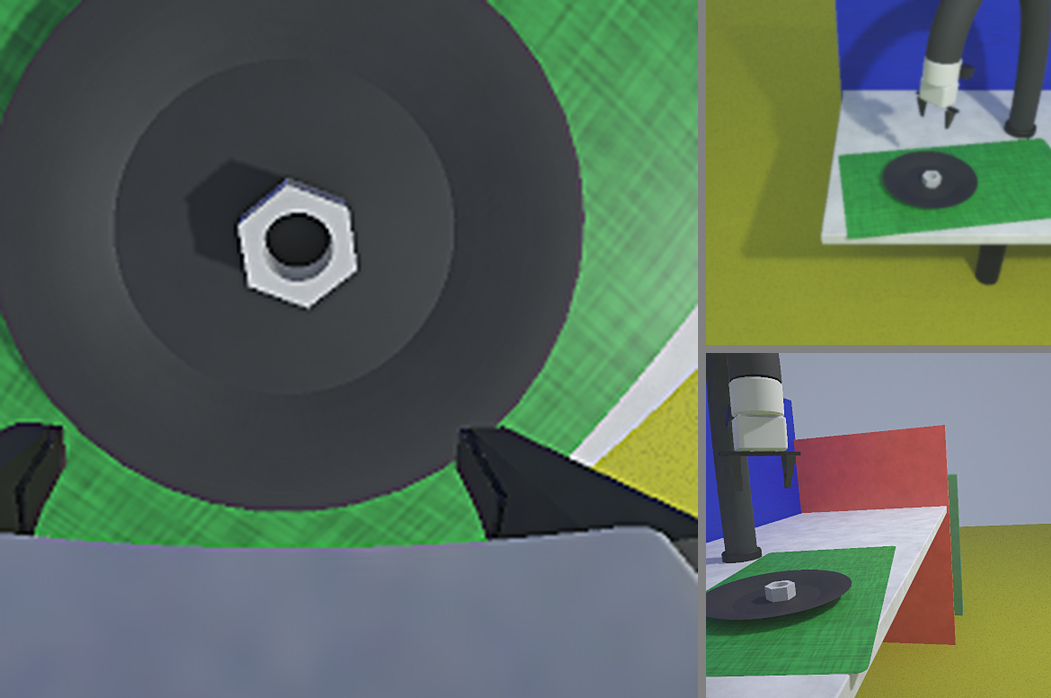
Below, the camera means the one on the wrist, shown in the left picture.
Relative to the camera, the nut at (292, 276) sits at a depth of 254 mm.
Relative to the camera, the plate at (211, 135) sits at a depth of 248 mm.
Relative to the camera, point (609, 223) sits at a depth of 275 mm.
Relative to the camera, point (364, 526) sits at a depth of 316 mm.
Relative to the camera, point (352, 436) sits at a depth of 287 mm.
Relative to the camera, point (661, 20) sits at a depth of 247 mm.
